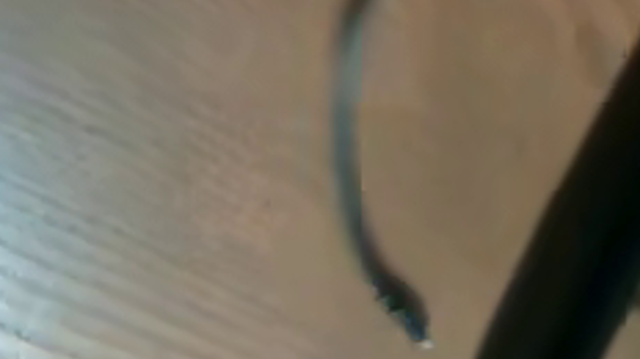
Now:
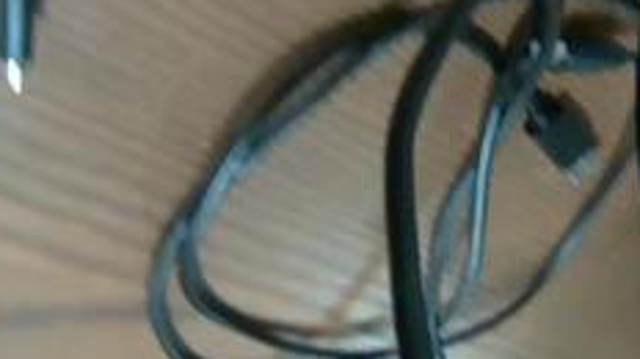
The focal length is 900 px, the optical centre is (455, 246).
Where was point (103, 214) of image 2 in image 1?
out of view
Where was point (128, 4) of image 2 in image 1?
[463, 313]
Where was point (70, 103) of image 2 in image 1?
out of view
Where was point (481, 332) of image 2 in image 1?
out of view
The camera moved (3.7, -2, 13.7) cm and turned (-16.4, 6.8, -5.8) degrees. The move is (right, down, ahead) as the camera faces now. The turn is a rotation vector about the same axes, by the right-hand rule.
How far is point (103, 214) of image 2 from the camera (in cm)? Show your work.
In image 1: out of view, so can't triangulate
Depth ≈ 23.5 cm
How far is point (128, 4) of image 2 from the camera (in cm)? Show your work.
In image 1: (463, 313)
Lens distortion: small
Without the rotation = (463, 313) rotated by (16.4, -6.8, 5.8) degrees = (361, 47)
Parallax in x = 361 - 128 = 233 px
Pixels from centre = 361 - 455 = -94 px
Depth = (focal length * move right - pixels from centre * move ahead) / parallax = (900 * 3.7 - (-94) * 13.7) / 233 = (3330 - (-1287.8)) / 233 = 4617.8 / 233 = 19.8 cm
